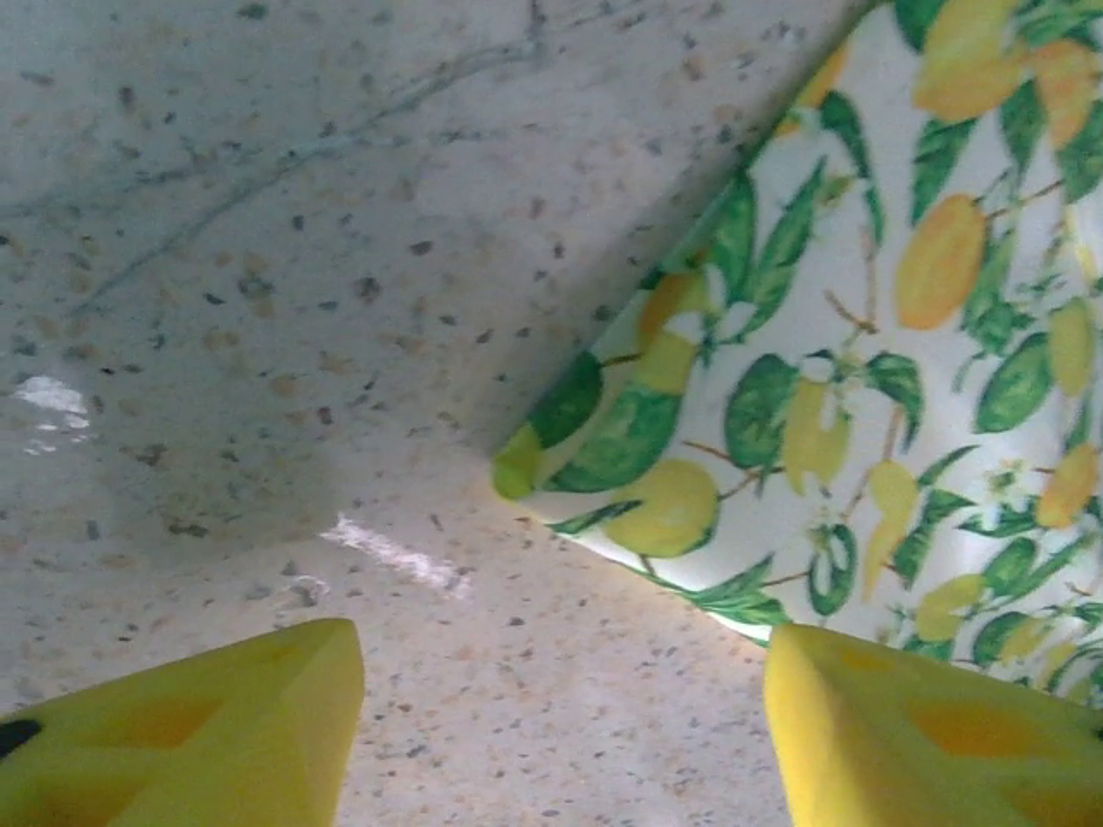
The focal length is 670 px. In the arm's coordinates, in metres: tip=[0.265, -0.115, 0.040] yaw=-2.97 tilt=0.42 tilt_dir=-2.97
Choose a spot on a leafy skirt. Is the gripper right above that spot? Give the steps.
Leafy skirt: at (897, 345)
Going straight down, the gripper lands at: (492, 538)
Error right in the image ≈ 0.078 m
Error up in the image ≈ 0.026 m
Image right, in the arm's axes = (cos(yaw), sin(yaw)) = (cos(-2.97), sin(-2.97)) = (-0.985, -0.171)
Image up, in the arm's axes = (-sin(yaw), cos(yaw)) = (0.171, -0.985)
Move = error right × image right + error up × image up = 0.078 × (-0.985, -0.171) + 0.026 × (0.171, -0.985) = (-0.072, -0.039) m
Goal = tip + move = (0.265, -0.115) + (-0.072, -0.039) = (0.193, -0.154) m
Distance to move = √((-0.072)² + (-0.039)²) = 0.082 m
Lined up (within 0.02 m)? 0.082 ≥ 0.02, so no
